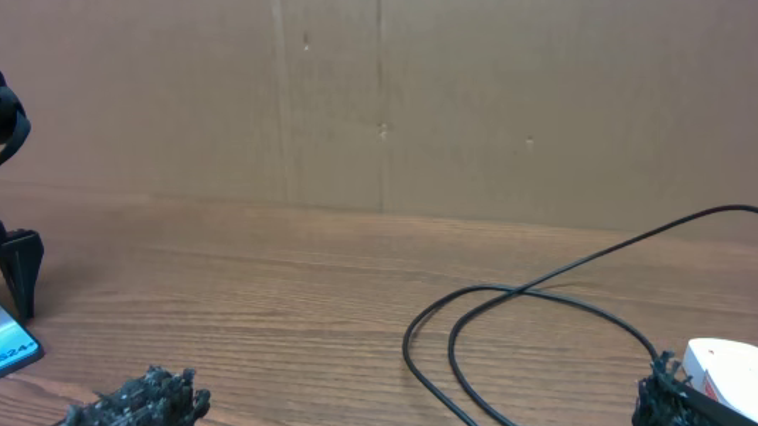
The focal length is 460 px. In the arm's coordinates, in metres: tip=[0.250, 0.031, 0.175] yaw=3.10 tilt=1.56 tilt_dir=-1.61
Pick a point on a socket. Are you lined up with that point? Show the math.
Socket: pixel (743, 378)
Spot straight below the gripper: below the image
Offset right in the image ≈ 0.202 m
Offset up in the image ≈ 0.146 m
Image right, in the arm's axes = (cos(yaw), sin(yaw)) = (cos(3.10), sin(3.10)) = (-0.999, 0.042)
Image up, in the arm's axes = (-sin(yaw), cos(yaw)) = (-0.042, -0.999)
Move = offset right * image right + offset up * image up = 0.202 * (-0.999, 0.042) + 0.146 * (-0.042, -0.999) = (-0.208, -0.137) m
New position = tip + move = (0.250, 0.031) + (-0.208, -0.137) = (0.042, -0.106) m
Length of the move = sqrt((-0.208)^2 + (-0.137)^2) = 0.249 m
Lined up (within 0.02 m)? 0.249 >= 0.02, so no
